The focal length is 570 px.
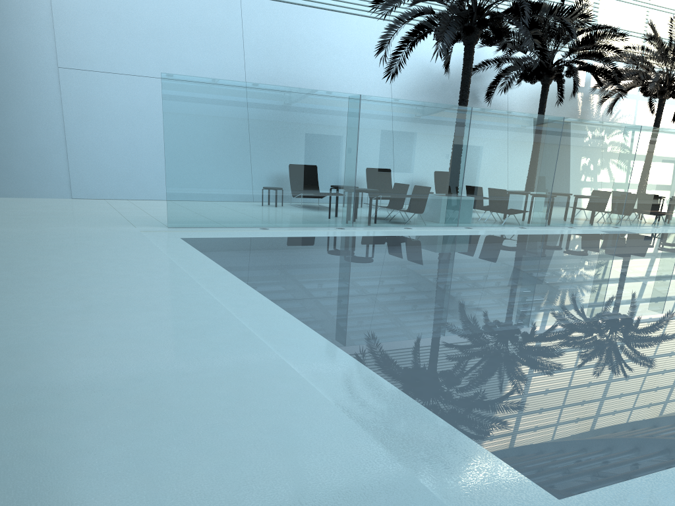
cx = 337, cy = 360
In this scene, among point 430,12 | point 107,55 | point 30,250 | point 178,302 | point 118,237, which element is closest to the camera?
point 178,302

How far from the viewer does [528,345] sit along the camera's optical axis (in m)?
5.10

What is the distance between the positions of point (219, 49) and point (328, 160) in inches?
293

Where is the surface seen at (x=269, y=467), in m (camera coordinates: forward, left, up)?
(2.81, 0.33, -0.53)

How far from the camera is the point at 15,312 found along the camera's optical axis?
5057 mm

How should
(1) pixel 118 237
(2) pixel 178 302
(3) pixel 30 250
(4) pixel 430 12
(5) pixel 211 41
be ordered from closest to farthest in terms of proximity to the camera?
1. (2) pixel 178 302
2. (3) pixel 30 250
3. (1) pixel 118 237
4. (4) pixel 430 12
5. (5) pixel 211 41

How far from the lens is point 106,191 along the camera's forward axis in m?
15.6

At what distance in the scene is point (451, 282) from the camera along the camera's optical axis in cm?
761

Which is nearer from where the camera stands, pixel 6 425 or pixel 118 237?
pixel 6 425

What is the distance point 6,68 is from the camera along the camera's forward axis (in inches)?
563

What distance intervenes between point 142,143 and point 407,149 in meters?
7.80

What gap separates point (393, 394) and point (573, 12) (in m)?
12.3

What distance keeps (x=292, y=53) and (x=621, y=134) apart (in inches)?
383

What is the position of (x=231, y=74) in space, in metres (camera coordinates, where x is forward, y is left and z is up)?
(16.69, 3.09, 8.29)

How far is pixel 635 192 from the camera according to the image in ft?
52.5

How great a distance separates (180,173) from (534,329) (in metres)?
7.62

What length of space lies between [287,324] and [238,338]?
2.27 feet

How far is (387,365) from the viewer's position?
4405 millimetres

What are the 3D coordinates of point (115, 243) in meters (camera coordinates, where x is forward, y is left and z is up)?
(8.83, 3.42, 1.79)

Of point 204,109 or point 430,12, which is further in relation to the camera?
point 430,12

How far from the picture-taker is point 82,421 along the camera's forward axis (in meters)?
3.16

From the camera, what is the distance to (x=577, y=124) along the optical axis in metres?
14.3

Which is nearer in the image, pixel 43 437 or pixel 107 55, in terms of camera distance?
pixel 43 437
